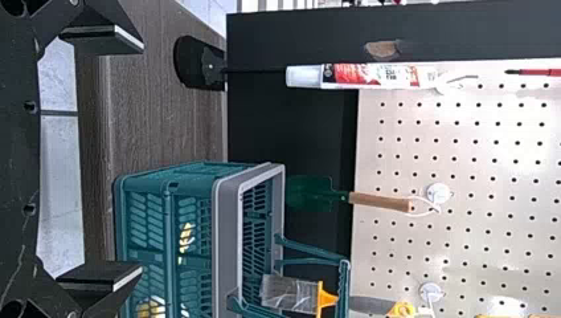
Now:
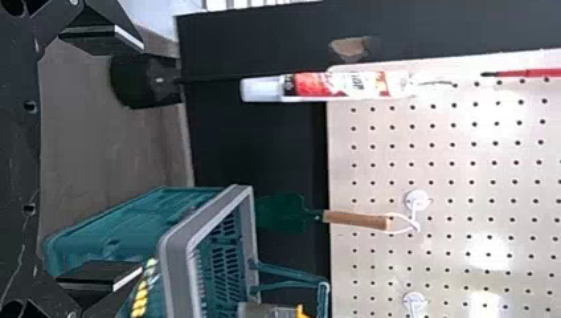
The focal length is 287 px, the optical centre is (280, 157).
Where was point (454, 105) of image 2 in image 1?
[479, 105]
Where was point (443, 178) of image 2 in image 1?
[465, 173]
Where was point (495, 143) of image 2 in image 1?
[517, 143]
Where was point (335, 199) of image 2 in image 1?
[360, 187]
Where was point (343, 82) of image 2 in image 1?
[377, 73]
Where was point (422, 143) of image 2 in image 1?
[446, 139]
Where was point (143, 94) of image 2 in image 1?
[197, 76]
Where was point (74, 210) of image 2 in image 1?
[138, 160]
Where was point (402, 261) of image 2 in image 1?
[421, 251]
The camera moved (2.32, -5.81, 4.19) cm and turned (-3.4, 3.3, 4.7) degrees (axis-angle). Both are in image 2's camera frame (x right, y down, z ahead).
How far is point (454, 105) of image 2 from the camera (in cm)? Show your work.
Same point in image 1: (479, 105)
Lens distortion: small
Without the rotation = (479, 105) rotated by (3.4, -3.3, -4.7) degrees = (453, 74)
Shift in y = 74 - 105 = -31 px
Pixels from centre = 74 - 157 = -83 px
Depth = (focal length × move down - pixels from centre × move ahead) / shift = (287 × (-5.81) - (-83) × 4.19) / (-31) = (-1667.47 - (-347.77)) / (-31) = -1319.7 / (-31) = 42.6 cm
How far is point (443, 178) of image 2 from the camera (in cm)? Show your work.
Same point in image 1: (465, 173)
Lens distortion: small
Without the rotation = (465, 173) rotated by (3.4, -3.3, -4.7) degrees = (442, 142)
Shift in y = 142 - 178 = -36 px
Pixels from centre = 142 - 157 = -15 px
Depth = (focal length × move down - pixels from centre × move ahead) / shift = (287 × (-5.81) - (-15) × 4.19) / (-36) = (-1667.47 - (-62.85)) / (-36) = -1604.62 / (-36) = 44.6 cm
